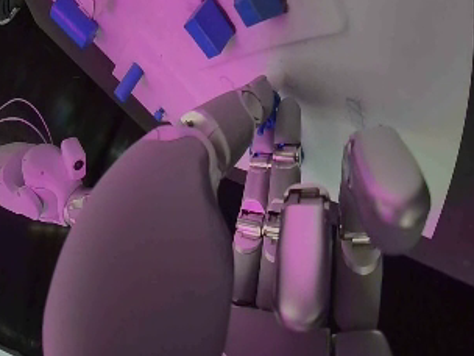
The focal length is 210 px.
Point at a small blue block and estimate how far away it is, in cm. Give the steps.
Position in the image: (209, 25)
Endpoints: (197, 10), (224, 44)
Size in pixels = sqrt((224 - 197)^2 + (44 - 10)^2) = 43 px
Actual size ≈ 2.1 cm
Depth = focal length * actual size / size in pixels = 210 * 2.1 / 43 = 10.3 cm
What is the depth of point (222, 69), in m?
0.162
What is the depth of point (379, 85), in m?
0.084
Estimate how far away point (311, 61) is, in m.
0.102
